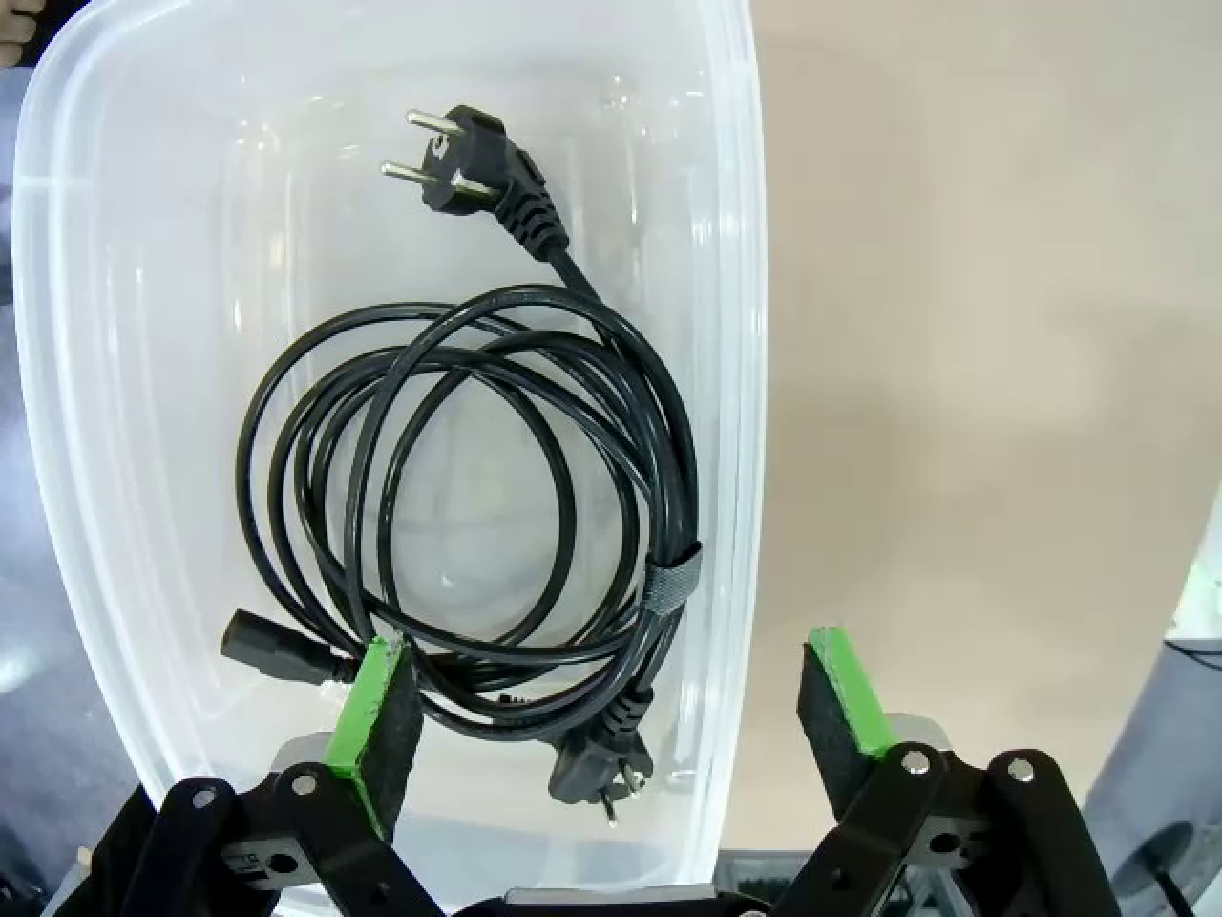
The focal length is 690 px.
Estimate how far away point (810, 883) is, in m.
0.070
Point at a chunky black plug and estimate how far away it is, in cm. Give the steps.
Location: (604, 763)
Edges: (558, 757), (650, 757)
Apparent size = 650 − 558 = 92 px
Real size ≈ 3.3 cm
Distance from the camera = focal length × real size / apparent size = 690 × 3.3 / 92 = 24.8 cm
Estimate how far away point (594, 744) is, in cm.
22.2
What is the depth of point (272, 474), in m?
0.254
